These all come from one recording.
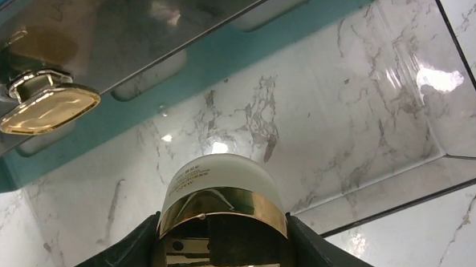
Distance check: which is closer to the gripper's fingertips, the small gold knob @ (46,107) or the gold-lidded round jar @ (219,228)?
gold-lidded round jar
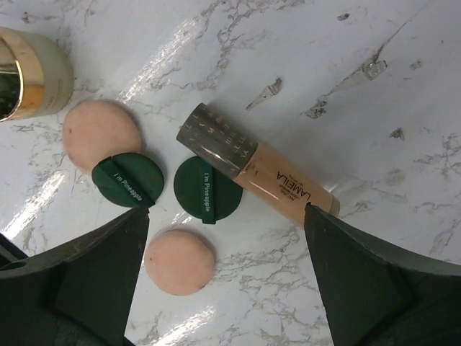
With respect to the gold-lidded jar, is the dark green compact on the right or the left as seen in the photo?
right
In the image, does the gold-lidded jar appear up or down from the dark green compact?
up
